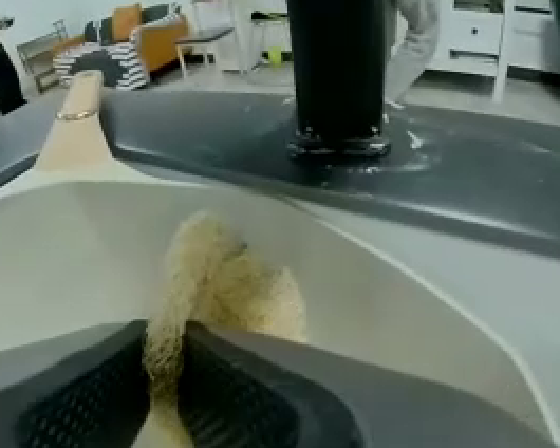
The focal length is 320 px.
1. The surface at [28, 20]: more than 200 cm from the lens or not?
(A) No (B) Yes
B
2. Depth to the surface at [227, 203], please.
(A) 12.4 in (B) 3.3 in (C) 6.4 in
C
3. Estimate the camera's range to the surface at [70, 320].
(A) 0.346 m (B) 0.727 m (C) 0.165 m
C
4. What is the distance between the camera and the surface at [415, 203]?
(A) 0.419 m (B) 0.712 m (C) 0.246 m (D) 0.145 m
D
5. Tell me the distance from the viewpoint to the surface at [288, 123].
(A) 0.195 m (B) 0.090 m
A
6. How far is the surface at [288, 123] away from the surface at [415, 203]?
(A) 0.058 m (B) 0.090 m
B
